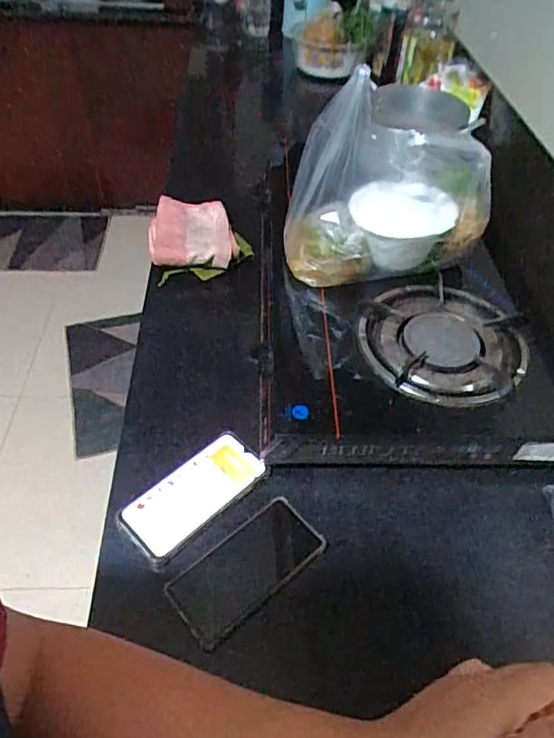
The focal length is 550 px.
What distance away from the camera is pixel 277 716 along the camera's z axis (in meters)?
0.325

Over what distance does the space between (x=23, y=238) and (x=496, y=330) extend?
219.4 cm

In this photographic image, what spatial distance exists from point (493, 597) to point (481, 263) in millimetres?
424

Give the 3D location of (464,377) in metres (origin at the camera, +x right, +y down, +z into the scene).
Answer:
(0.225, 0.011, 0.655)

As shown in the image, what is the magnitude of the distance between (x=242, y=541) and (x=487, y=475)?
0.304 metres

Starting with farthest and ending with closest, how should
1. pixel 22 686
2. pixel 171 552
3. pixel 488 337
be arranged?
pixel 488 337 > pixel 171 552 > pixel 22 686

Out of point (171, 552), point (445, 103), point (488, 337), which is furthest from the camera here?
point (445, 103)

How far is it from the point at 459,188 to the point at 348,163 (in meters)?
0.152

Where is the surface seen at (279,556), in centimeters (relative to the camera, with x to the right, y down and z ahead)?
(0.2, 19.6, 57.2)

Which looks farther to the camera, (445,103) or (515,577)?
(445,103)

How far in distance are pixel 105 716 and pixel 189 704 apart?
0.159 feet

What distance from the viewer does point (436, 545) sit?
597mm

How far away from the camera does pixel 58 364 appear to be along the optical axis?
1770mm

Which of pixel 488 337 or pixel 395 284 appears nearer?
pixel 488 337

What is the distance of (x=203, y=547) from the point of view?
0.574 metres

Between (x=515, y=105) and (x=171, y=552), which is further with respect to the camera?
(x=515, y=105)

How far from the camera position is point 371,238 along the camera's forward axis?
68.6cm

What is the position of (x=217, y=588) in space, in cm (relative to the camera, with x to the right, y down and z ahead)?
(-6.0, 22.1, 54.8)

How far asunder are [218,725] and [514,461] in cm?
45.4

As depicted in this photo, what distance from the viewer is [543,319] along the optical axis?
702 millimetres

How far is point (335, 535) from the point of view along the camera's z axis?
23.78 inches

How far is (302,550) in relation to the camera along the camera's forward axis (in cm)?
57.5

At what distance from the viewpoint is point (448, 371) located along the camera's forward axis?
2.176ft
